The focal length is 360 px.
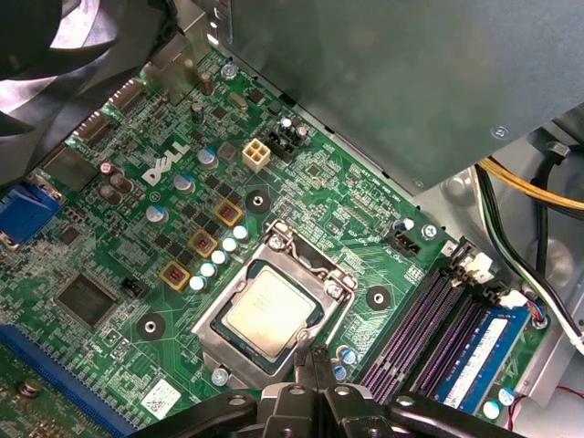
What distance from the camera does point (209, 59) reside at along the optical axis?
0.189 m

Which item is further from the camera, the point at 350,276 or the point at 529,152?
the point at 529,152

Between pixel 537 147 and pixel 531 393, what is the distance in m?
0.140

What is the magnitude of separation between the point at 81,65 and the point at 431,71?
4.68 inches

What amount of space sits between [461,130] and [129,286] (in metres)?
0.154

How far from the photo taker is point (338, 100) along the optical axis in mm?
173

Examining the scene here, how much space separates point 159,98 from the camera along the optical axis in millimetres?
182

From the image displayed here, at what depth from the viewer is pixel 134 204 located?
0.170 metres

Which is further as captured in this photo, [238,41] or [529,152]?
[529,152]

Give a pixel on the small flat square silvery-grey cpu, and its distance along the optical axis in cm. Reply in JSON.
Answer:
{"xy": [272, 310], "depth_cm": 16.4}

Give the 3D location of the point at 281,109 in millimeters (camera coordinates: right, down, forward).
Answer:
(-6, -59, 188)

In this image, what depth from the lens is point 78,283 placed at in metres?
0.160

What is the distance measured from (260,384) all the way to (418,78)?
5.52 inches

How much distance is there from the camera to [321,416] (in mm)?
109

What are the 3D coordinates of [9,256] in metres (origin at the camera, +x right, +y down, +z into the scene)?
(-0.126, 0.015, 0.159)

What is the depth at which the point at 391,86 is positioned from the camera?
142 millimetres

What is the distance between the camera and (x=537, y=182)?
21.0cm

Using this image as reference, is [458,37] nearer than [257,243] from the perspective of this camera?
Yes
